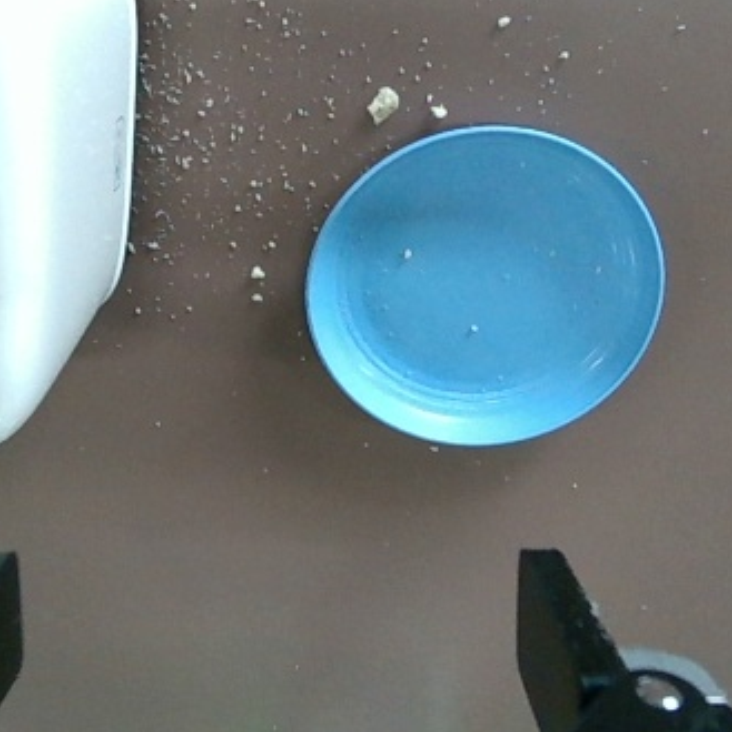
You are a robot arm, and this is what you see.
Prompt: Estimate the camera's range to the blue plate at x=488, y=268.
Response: Approximately 0.491 m.

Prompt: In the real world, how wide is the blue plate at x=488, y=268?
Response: Approximately 0.195 m.

